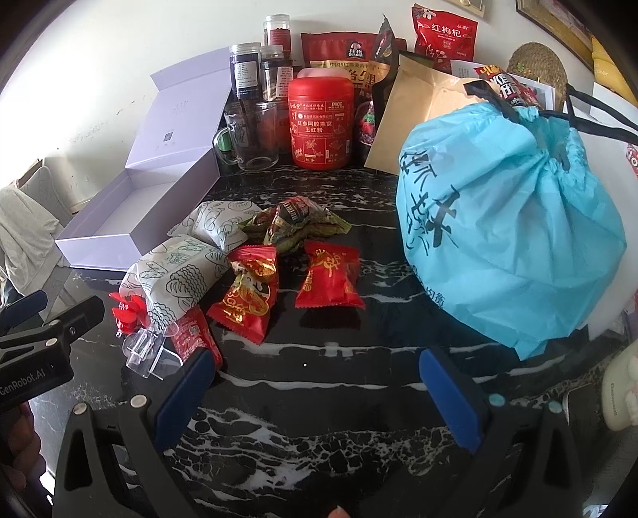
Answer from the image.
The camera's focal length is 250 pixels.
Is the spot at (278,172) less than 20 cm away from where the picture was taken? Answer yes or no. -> No
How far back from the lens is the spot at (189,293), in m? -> Looks like 0.191 m.
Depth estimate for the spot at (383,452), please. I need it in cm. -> Its depth is about 12.7 cm.
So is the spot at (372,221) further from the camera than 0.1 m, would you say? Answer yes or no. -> Yes
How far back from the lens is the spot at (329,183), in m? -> It's roughly 0.342 m from the lens.
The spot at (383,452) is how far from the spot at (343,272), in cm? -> It's about 14.0 cm.
